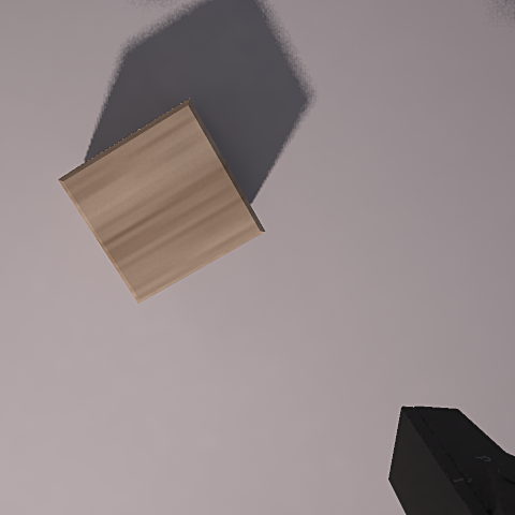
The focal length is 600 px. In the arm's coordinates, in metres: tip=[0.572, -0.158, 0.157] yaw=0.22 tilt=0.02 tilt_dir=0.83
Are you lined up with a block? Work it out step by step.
Block: pixel (162, 202)
Spot straight below the gripper: (178, 271)
Offset right in the image ≈ -0.006 m
Offset up in the image ≈ 0.030 m
Image right, in the arm's axes = (cos(yaw), sin(yaw)) = (cos(0.22), sin(0.22)) = (0.976, 0.218)
Image up, in the arm's axes = (-sin(yaw), cos(yaw)) = (-0.218, 0.976)
Move = offset right × image right + offset up × image up = -0.006 × (0.976, 0.218) + 0.030 × (-0.218, 0.976) = (-0.012, 0.028) m
Target = tip + move = (0.572, -0.158) + (-0.012, 0.028) = (0.560, -0.130) m
Length of the move = √((-0.012)² + 0.028²) = 0.030 m
Lined up (within 0.02 m)? 0.030 ≥ 0.02, so no
